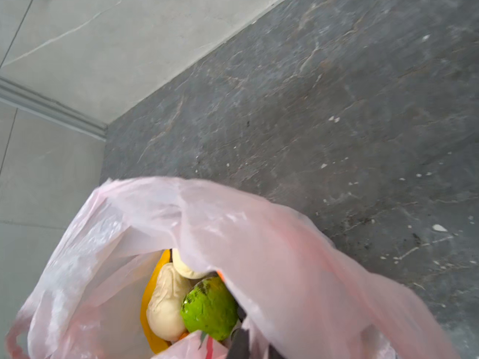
Is the gripper currently to the right of the green fruit seen at [209, 306], so that it must move left? Return a boolean. true
In the direction the fingers point, how far is the green fruit seen at [209, 306] ahead of the jaws? Roughly is fine. Counting only the direction the gripper points, the green fruit seen at [209, 306] is ahead of the jaw tips by 13 cm.
